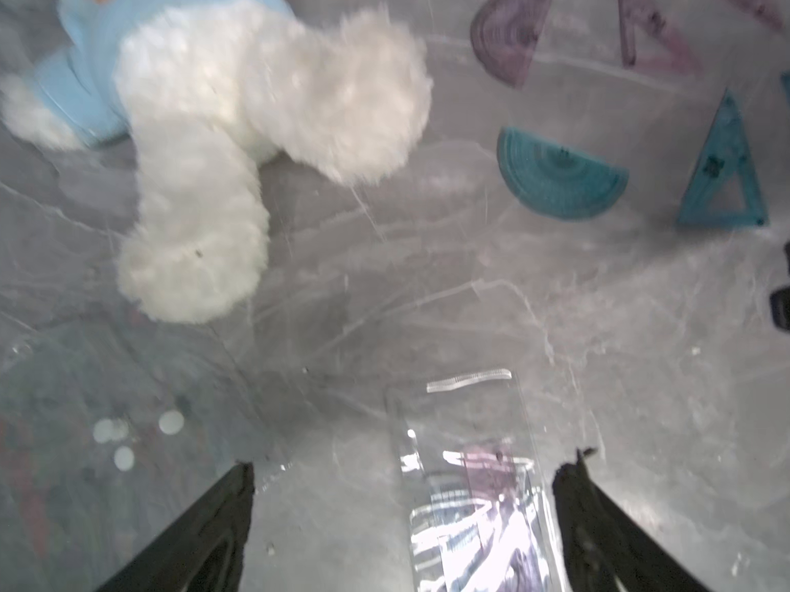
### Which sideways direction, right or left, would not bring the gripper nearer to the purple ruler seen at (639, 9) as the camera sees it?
left

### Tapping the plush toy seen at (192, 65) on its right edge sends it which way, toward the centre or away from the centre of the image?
away from the centre

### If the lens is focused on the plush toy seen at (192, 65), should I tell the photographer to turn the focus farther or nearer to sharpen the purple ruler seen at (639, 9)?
farther

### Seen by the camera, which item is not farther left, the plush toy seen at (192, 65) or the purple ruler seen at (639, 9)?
the purple ruler

